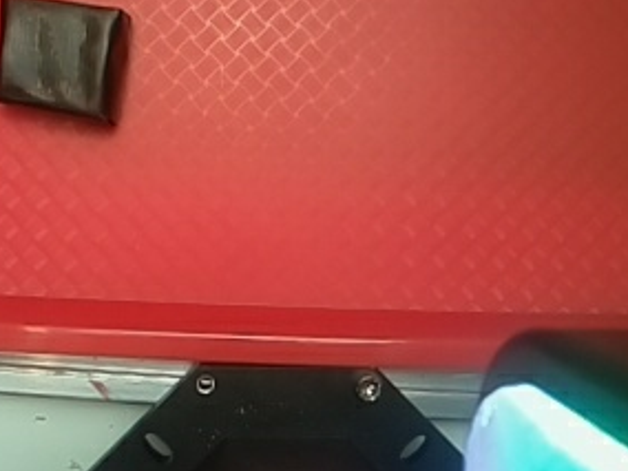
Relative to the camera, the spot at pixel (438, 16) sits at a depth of 29.4 cm.
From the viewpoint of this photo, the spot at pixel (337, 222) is 29.3 cm away.
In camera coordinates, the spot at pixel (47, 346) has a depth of 27.1 cm.
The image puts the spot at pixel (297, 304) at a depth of 29.4 cm.
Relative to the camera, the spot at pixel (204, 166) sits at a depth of 28.6 cm.
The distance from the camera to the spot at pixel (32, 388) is 29.2 cm.
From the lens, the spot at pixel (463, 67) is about 29.6 cm away.
